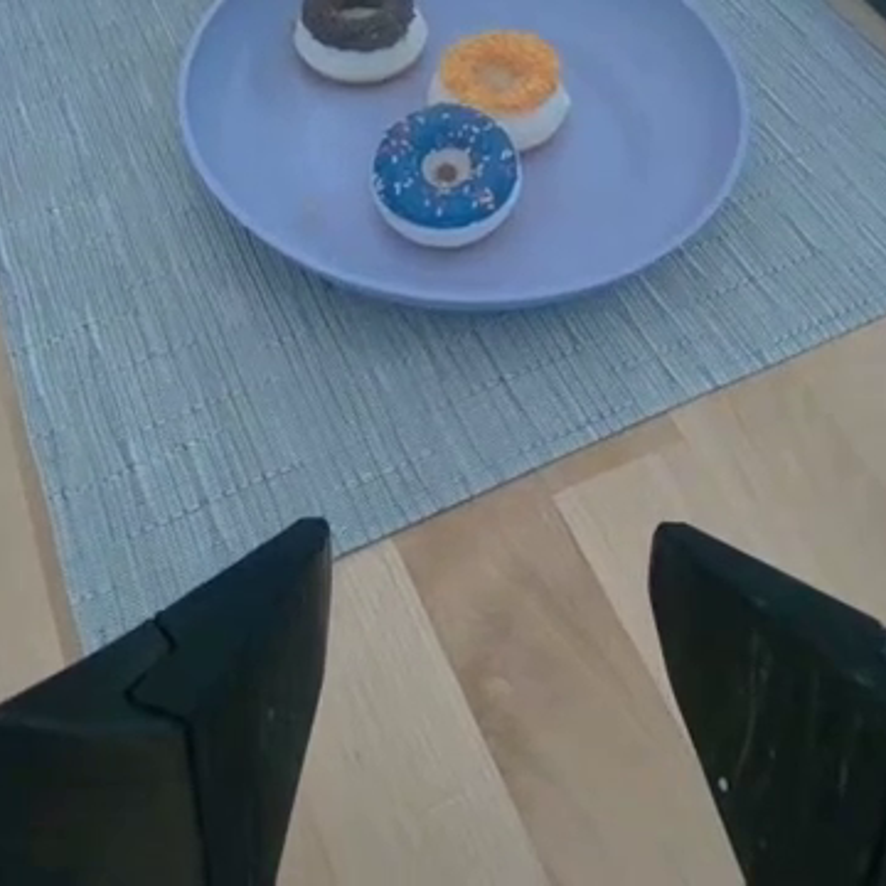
### What planar move lines the claw up with the lilac plate at column 668, row 198, no forward motion? Roughly is fine. Tell me briefly.
It needs 8 cm to the right and 4 cm up.

### Tell me how much farther the gripper must advance to line up with the lilac plate at column 668, row 198. Roughly is fine. Tell me briefly.
It's 19 cm.

